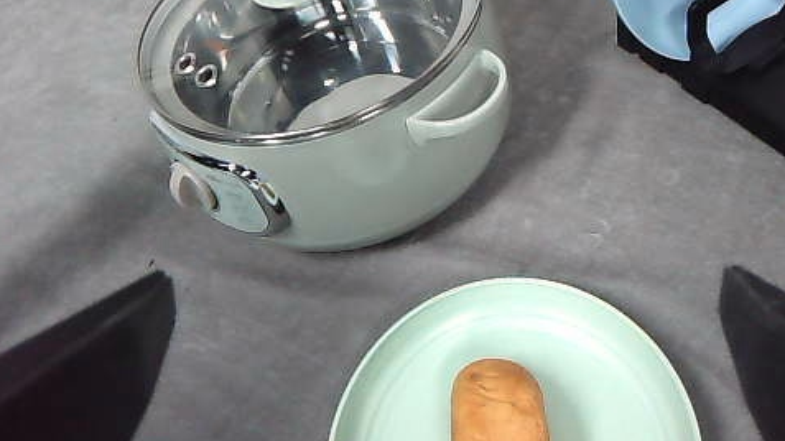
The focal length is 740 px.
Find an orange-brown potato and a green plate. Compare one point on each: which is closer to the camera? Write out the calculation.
Orange-brown potato: at (501, 433), depth ≈ 36.8 cm
Green plate: at (624, 433), depth ≈ 40.8 cm
Comparison: 36.8 < 40.8
Answer: orange-brown potato
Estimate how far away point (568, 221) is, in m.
0.514
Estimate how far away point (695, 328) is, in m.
0.447
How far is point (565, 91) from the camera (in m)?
0.596
